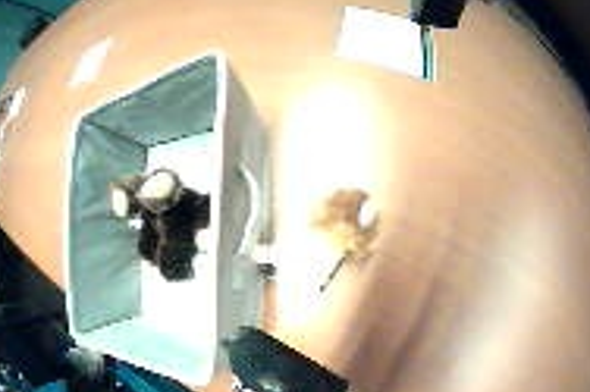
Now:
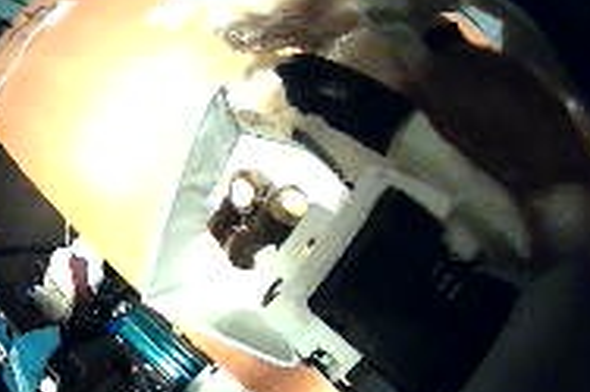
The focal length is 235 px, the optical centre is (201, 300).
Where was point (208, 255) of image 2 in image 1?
[152, 278]
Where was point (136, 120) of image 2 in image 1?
hidden
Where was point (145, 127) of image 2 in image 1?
hidden
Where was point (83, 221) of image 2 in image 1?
[63, 278]
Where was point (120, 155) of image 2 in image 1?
hidden
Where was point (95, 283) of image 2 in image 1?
hidden
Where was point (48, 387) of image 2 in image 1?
out of view
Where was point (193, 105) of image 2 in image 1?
hidden
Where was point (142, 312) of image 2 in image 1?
hidden
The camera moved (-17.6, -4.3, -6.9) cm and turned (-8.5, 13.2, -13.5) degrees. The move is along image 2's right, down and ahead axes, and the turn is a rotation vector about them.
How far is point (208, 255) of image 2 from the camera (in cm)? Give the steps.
In image 1: (152, 278)
Lens distortion: small
Corrected for the turn = (152, 278) rotated by (8.5, -13.2, 13.5) degrees = (101, 220)
Shift in x = 101 − 208 = -107 px
Pixels from centre = 101 − 201 = -100 px
Depth = (focal length × move right − pixels from centre × move ahead) ÷ shift = (235 × (-17.6) − (-100) × (-6.9)) ÷ (-107) = (-4136 − 690) ÷ (-107) = -4826 ÷ (-107) = 45.1 cm
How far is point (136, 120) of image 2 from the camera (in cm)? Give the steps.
In image 1: hidden, so can't triangulate
Estimated depth ≈ 46.0 cm
